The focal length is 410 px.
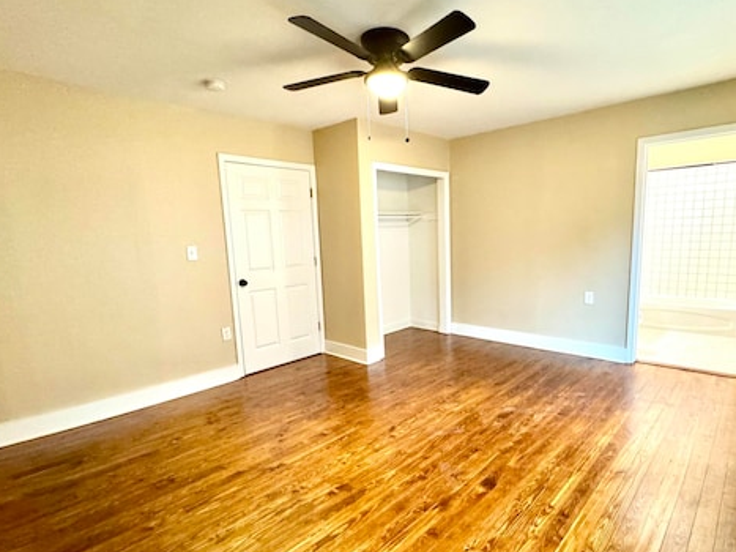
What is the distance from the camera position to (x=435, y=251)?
5.44 metres

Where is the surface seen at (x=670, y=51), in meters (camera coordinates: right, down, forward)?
(1.96, -1.44, 2.54)

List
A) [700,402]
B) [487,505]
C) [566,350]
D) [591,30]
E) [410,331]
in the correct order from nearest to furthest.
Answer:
[487,505], [591,30], [700,402], [566,350], [410,331]

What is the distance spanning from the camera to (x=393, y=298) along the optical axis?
569cm

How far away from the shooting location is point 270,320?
432 cm

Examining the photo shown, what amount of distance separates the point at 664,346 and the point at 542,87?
3.12m

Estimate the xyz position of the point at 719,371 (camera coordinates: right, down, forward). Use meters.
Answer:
(3.18, 0.86, 3.36)

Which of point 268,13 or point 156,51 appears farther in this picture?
point 156,51

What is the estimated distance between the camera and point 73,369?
324 centimetres

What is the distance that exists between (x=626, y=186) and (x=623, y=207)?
19 cm

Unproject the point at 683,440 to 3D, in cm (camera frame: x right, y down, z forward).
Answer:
(199, 104, 235)

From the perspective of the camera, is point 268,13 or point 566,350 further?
point 566,350

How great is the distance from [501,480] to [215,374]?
2.81 metres

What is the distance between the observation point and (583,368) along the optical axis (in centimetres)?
372

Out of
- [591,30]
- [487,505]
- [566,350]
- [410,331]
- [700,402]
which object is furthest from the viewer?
[410,331]

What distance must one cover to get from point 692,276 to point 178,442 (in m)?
7.28

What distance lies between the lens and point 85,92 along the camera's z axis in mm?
3246

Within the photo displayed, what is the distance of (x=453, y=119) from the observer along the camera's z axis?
4163mm

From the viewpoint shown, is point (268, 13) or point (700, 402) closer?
point (268, 13)

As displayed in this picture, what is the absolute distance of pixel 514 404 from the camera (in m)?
3.05

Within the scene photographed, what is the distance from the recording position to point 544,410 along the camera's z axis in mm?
2911

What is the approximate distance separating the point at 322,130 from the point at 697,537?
430cm

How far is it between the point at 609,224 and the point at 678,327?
234 centimetres
